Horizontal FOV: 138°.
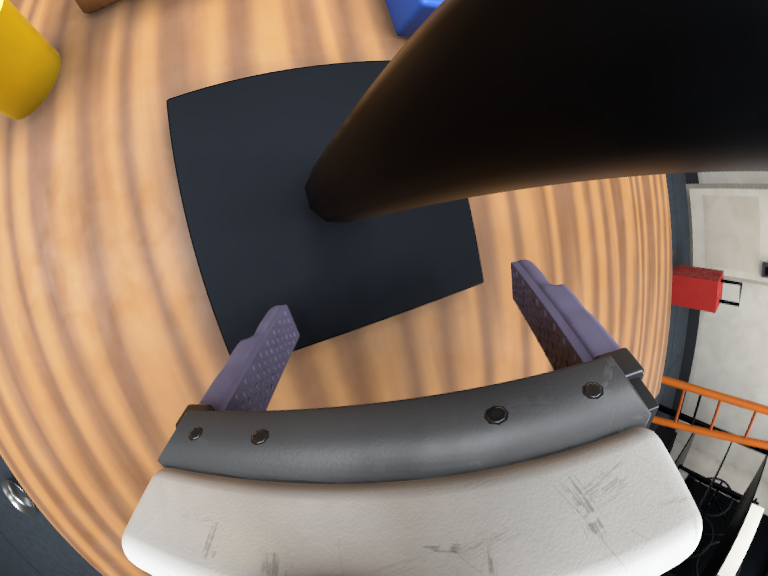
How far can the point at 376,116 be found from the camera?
2.41 inches

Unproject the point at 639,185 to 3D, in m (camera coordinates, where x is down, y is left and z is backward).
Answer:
(-0.153, -0.380, -0.349)

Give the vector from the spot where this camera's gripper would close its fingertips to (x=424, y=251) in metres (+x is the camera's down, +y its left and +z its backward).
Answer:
(-0.030, -0.019, -0.052)

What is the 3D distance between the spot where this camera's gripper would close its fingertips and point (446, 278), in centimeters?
7.1

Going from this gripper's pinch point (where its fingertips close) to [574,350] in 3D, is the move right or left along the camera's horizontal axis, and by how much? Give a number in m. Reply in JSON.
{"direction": "right", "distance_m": 0.048}

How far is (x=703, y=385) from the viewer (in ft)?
8.270

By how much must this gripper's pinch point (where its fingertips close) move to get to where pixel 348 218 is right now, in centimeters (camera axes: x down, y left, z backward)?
(-4.1, 2.5, -0.1)

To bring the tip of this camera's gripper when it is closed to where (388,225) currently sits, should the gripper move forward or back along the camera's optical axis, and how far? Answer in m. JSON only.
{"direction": "forward", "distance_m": 0.040}

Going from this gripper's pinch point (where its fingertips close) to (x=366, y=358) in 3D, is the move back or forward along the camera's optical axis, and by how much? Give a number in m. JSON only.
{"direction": "forward", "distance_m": 0.075}

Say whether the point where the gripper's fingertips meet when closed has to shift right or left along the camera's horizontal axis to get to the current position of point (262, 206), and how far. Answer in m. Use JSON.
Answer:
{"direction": "left", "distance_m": 0.075}

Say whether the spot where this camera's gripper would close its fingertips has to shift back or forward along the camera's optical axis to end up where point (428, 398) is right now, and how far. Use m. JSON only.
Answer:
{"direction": "back", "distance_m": 0.089}

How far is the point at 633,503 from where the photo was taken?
0.094ft

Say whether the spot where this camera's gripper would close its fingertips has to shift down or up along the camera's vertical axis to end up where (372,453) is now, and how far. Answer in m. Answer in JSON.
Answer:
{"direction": "down", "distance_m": 0.024}

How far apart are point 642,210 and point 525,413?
0.493 meters

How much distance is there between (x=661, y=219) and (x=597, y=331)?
1.745ft

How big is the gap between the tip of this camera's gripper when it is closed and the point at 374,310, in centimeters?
4.7

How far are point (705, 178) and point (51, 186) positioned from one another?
4.395 m

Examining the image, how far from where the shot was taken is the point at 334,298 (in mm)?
187

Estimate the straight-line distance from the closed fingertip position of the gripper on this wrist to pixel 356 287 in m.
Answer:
0.046

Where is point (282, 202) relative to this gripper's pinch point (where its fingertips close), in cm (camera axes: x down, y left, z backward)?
(-5.5, 6.4, -1.6)
